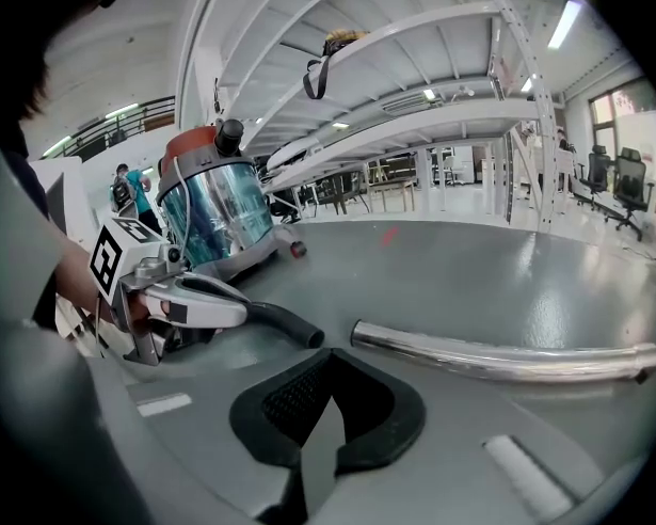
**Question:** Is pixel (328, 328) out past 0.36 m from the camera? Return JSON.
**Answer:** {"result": false}

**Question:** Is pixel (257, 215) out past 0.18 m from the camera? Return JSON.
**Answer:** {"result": true}

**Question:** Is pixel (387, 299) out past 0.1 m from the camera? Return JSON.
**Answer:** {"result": true}

